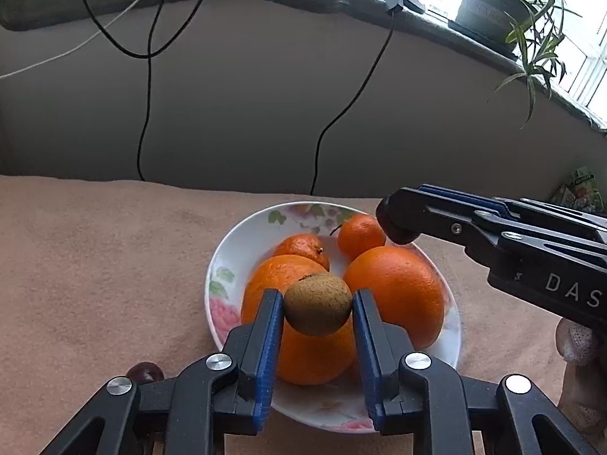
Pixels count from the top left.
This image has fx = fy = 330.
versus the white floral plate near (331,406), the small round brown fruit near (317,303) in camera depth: closer
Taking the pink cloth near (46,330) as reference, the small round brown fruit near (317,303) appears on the right side in the photo.
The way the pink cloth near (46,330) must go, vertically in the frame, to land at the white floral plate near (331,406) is down.
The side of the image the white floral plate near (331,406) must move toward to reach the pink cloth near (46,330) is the left.
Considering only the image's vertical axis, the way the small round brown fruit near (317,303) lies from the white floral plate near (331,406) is up.
